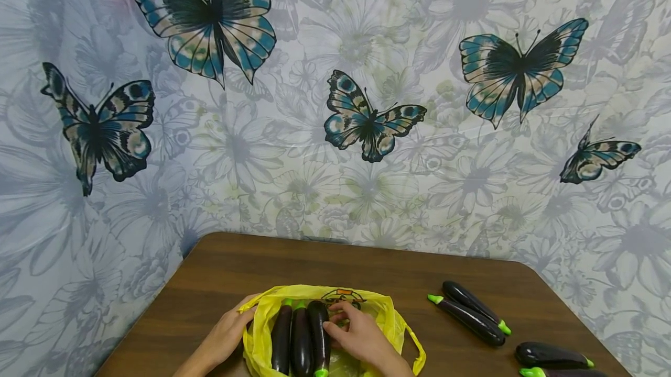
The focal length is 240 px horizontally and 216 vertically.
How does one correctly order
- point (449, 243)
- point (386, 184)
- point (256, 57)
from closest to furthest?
point (256, 57)
point (386, 184)
point (449, 243)

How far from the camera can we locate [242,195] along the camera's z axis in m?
0.653

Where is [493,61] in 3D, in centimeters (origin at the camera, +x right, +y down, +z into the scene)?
(30.8, -27.7, 47.6)

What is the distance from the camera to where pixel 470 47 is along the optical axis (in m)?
0.472

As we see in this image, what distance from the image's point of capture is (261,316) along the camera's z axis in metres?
0.430

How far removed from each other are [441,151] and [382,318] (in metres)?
0.438

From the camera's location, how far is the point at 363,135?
1.884ft

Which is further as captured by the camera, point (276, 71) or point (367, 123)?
point (367, 123)

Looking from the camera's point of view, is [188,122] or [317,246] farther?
[317,246]

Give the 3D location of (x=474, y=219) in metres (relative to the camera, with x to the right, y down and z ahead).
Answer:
(0.395, 0.097, 0.692)

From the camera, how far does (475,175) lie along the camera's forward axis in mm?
610

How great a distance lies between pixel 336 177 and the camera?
2.124 feet

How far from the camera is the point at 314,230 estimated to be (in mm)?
741

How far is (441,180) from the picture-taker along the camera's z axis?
621mm

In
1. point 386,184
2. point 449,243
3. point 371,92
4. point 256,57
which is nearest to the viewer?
point 256,57

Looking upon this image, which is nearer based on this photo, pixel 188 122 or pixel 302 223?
pixel 188 122

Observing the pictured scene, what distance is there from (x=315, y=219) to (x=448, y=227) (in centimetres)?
38.2

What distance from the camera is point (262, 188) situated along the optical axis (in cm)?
62.9

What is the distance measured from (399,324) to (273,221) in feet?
1.386

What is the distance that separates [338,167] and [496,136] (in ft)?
1.243

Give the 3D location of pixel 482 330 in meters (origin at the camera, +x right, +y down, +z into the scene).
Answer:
(0.312, 0.337, 0.518)

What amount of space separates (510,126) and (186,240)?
0.858m

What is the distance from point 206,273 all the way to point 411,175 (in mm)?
575
